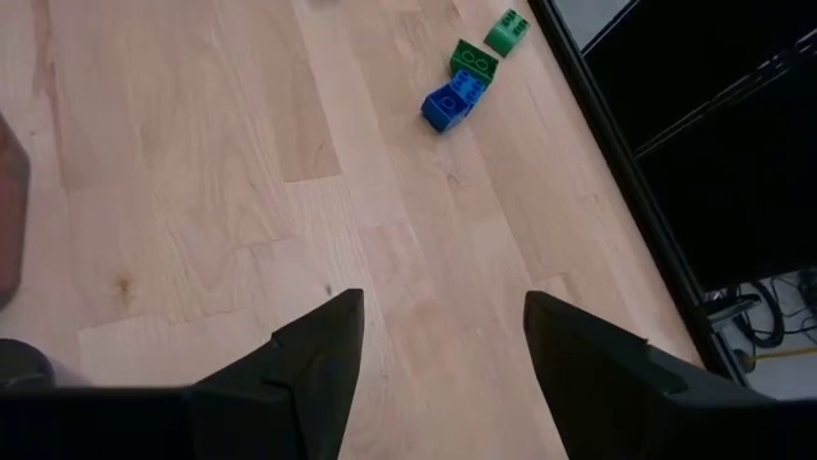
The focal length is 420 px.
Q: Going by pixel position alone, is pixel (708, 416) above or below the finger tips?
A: below
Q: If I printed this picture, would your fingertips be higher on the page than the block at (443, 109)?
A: no
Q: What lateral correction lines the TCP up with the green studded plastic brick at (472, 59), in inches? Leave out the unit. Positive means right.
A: +2.0
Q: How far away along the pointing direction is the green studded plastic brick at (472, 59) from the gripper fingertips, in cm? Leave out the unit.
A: 36.0
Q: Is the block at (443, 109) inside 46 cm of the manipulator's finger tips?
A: yes
